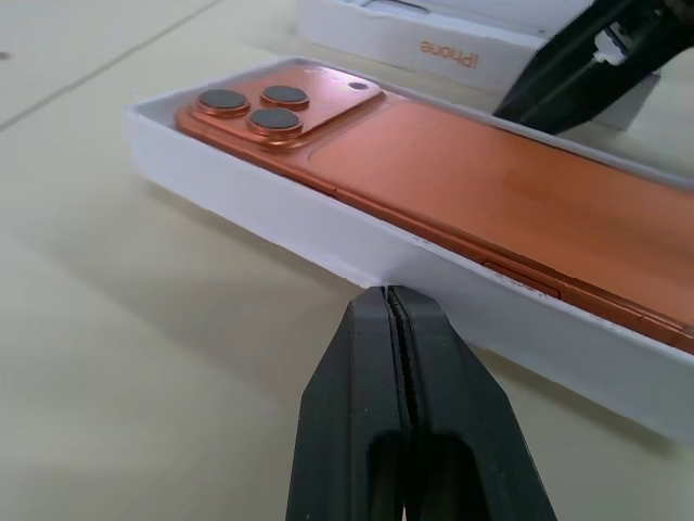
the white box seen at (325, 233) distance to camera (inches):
4
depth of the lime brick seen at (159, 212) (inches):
No lime brick visible.
